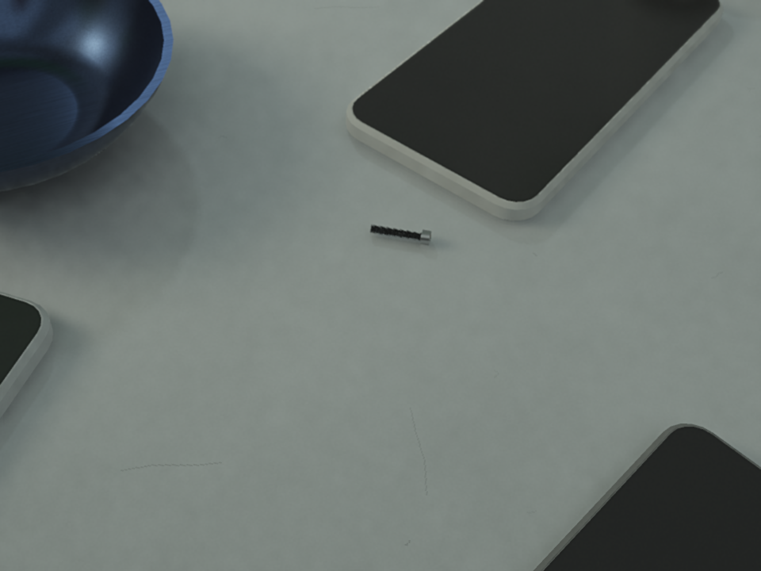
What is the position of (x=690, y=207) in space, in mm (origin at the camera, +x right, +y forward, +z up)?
(104, 337, 26)

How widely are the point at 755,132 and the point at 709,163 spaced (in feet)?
0.090

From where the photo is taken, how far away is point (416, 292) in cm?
30.6

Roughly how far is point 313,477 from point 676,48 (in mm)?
224

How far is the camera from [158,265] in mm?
307

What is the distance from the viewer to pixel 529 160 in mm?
335

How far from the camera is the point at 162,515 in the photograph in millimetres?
253

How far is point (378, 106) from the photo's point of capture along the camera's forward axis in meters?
0.349

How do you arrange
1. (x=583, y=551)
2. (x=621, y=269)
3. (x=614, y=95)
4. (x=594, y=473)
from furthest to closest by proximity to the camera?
1. (x=614, y=95)
2. (x=621, y=269)
3. (x=594, y=473)
4. (x=583, y=551)

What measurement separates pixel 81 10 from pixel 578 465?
0.234 meters

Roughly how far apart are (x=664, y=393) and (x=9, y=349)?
7.18 inches

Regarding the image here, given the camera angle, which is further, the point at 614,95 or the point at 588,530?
the point at 614,95

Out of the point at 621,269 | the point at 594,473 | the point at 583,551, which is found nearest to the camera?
the point at 583,551

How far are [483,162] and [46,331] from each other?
148 millimetres

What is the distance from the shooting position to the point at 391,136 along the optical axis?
339 millimetres

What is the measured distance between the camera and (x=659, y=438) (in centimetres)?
26.8

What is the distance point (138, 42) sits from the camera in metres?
0.345

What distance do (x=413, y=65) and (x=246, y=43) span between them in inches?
2.58

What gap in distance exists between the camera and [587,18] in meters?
0.391

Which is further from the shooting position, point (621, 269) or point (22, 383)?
point (621, 269)

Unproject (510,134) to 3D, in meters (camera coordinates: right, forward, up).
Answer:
(0.044, 0.344, 0.051)

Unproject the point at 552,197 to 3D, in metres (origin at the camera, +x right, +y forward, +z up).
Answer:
(0.057, 0.334, 0.029)

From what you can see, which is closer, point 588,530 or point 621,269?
point 588,530
